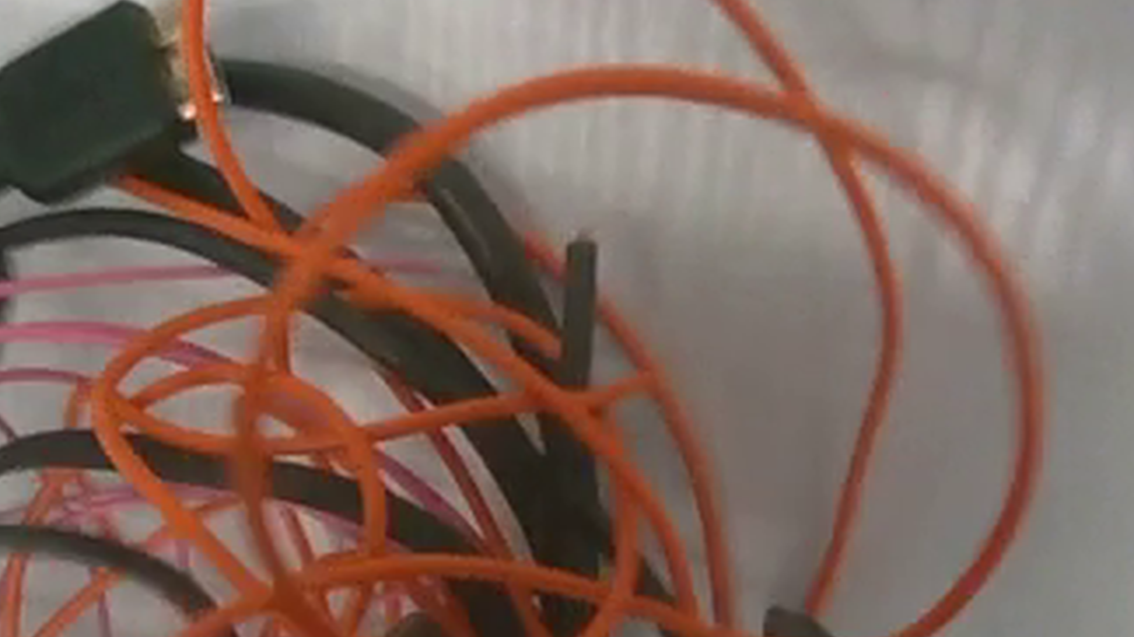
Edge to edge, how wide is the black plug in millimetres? 21
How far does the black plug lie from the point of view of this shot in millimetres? 140
